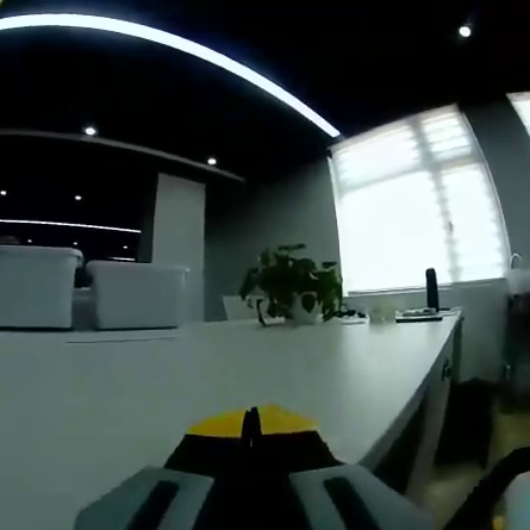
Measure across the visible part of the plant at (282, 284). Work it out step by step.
Actual size ≈ 38.6 cm
Edges: (241, 287), (340, 280)
Size in pixels = √((340 - 241)² + (287 - 280)²) = 99 px
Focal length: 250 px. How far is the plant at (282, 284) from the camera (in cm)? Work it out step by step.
Distance from the camera = focal length · actual size / size in pixels = 250 · 38.6 / 99 = 97.5 cm
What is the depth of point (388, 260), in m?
2.14
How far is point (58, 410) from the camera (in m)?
0.13
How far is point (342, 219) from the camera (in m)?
2.57
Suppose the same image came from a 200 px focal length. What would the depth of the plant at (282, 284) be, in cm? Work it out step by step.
Distance from the camera = focal length · actual size / size in pixels = 200 · 38.6 / 99 = 78.0 cm
